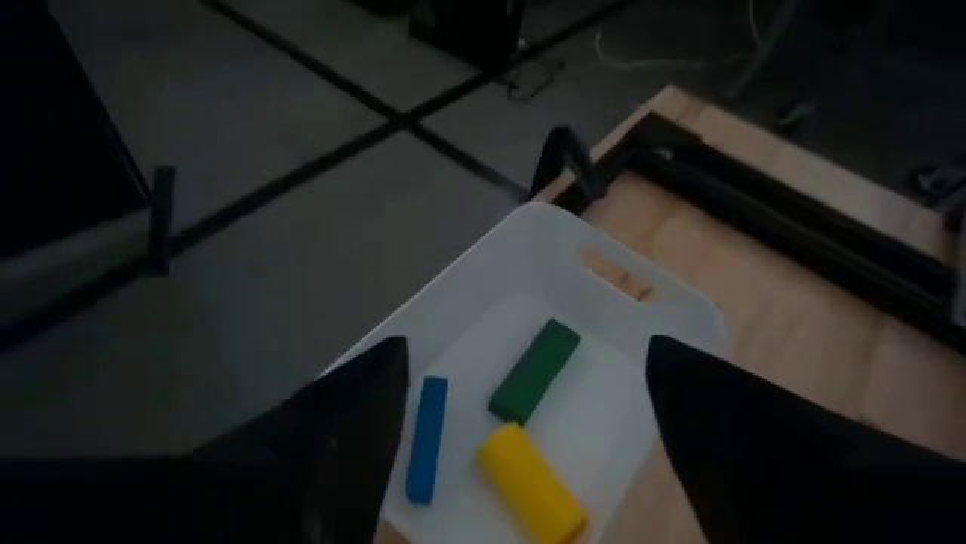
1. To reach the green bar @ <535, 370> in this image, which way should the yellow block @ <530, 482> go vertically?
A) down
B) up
B
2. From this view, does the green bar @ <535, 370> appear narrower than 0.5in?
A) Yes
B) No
B
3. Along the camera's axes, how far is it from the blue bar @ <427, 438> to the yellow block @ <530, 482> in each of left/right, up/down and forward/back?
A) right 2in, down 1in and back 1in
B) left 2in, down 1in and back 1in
A
